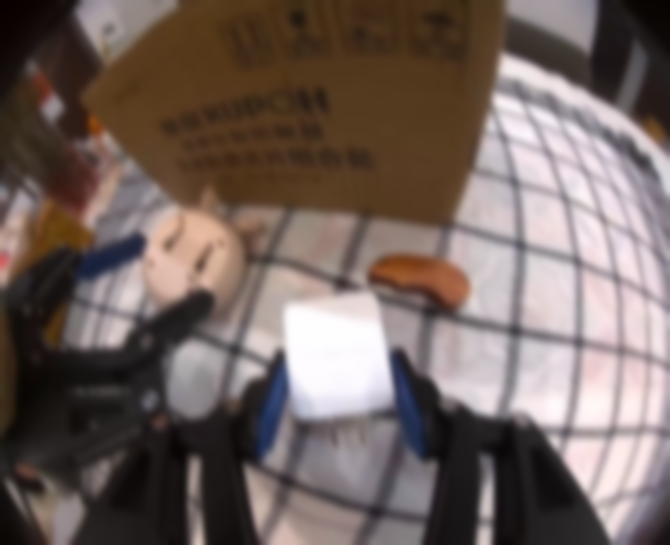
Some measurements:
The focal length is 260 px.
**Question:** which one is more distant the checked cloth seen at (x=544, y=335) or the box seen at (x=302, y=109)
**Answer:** checked cloth

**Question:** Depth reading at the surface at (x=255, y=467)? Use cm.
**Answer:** 12

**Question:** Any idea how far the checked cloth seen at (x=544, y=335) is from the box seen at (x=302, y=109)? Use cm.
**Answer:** 17

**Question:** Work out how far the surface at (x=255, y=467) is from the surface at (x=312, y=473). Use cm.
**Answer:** 3

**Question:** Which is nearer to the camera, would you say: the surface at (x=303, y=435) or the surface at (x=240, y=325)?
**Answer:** surface at (x=303, y=435)

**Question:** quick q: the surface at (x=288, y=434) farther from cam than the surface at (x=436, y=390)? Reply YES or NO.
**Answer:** YES.

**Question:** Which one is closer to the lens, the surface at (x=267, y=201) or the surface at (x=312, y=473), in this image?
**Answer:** surface at (x=312, y=473)

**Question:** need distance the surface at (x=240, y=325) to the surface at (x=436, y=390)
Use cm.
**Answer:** 12

